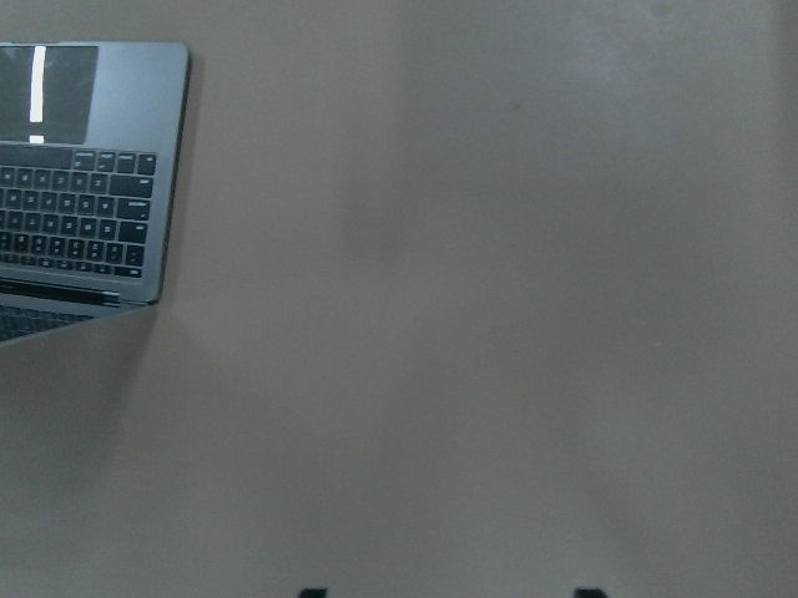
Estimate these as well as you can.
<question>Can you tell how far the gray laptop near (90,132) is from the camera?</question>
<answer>45.4 cm.</answer>
